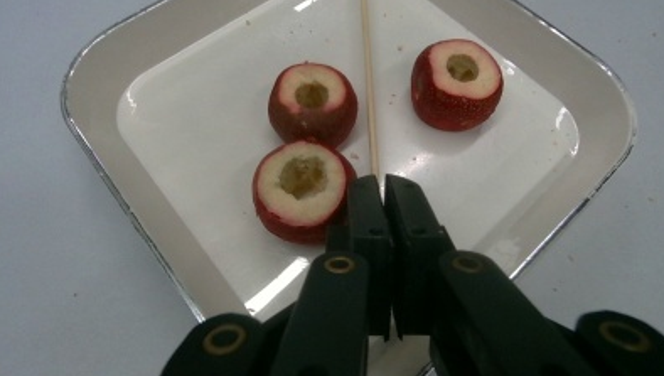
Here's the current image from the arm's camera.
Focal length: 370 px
> Find the distance between pixel (556,184) and the camera. Answer in a sentence.
In this image, the depth of pixel (556,184) is roughly 0.123 metres.
> Find the distance between the white tray at (103,85) and the camera. Answer in a sentence.
In this image, the depth of the white tray at (103,85) is roughly 0.132 metres.
> Find the distance between the skewer at (368,76) and the camera. Answer in a sentence.
In this image, the depth of the skewer at (368,76) is roughly 0.141 metres.
> Find the distance between pixel (654,71) and the camera. Answer in a sentence.
In this image, the depth of pixel (654,71) is roughly 0.146 metres.
> Find the distance between pixel (551,196) and the camera. Answer in a sentence.
In this image, the depth of pixel (551,196) is roughly 0.120 metres.
> Find the distance between pixel (275,66) and the camera. Answer in a sentence.
In this image, the depth of pixel (275,66) is roughly 0.144 metres.
> Which object, pixel (460,198) or pixel (196,69), has more distance to the camera? Answer in a sentence.
Between pixel (460,198) and pixel (196,69), the object deeper in the scene is pixel (196,69).
